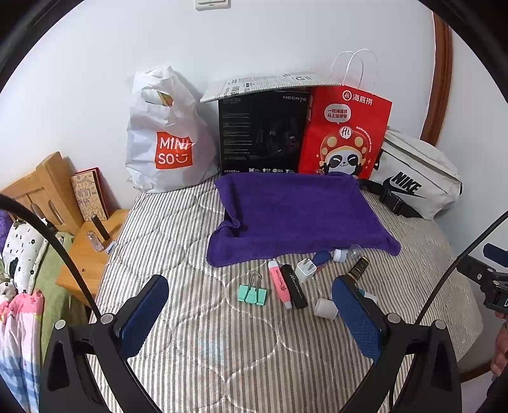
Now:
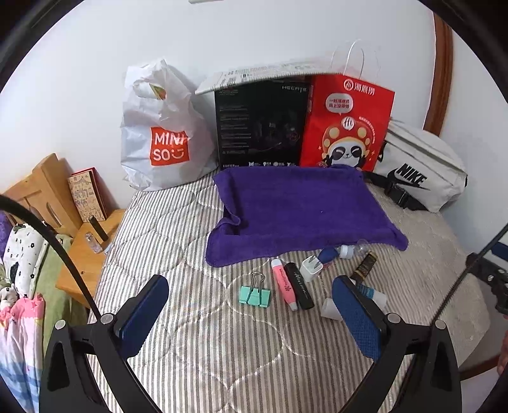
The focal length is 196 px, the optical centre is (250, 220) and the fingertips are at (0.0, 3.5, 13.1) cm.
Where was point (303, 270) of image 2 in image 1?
[298, 271]
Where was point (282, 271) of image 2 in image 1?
[278, 272]
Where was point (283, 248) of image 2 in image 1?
[281, 251]
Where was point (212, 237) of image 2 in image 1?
[213, 239]
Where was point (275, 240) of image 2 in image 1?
[273, 243]
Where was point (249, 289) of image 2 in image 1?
[247, 288]
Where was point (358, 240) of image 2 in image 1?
[351, 245]
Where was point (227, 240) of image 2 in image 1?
[227, 242]
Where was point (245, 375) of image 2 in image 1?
[241, 369]
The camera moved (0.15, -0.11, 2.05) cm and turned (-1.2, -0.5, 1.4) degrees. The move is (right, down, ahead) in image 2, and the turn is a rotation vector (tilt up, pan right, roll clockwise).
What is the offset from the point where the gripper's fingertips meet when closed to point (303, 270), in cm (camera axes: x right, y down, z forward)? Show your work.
Match in image 1: (298, 271)
Lens distortion: small
With the camera's turn undone = (298, 271) rotated by (1.2, 0.5, -1.4) degrees = (301, 266)
Parallax in y = 266 - 270 = -4 px, too small to triangulate
Estimated depth ≈ 28.4 cm
Right of the camera ≈ 8.0 cm
Down from the camera ≈ 7.5 cm
Offset = (right, down, depth) - fingertips = (8.0, 7.5, 28.4) - (0.0, 3.5, 13.1) = (8.0, 4.0, 15.3) cm
Between the fingers? no
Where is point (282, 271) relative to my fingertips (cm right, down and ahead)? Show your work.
Match in image 1: (278, 272)
Lens distortion: small
With the camera's turn undone = (278, 272) rotated by (1.2, 0.5, -1.4) degrees = (281, 267)
Parallax in y = 267 - 271 = -4 px, too small to triangulate
Estimated depth ≈ 29.1 cm
Right of the camera ≈ 4.9 cm
Down from the camera ≈ 7.7 cm
Offset = (right, down, depth) - fingertips = (4.9, 7.7, 29.1) - (0.0, 3.5, 13.1) = (4.9, 4.2, 16.0) cm
Between the fingers? no
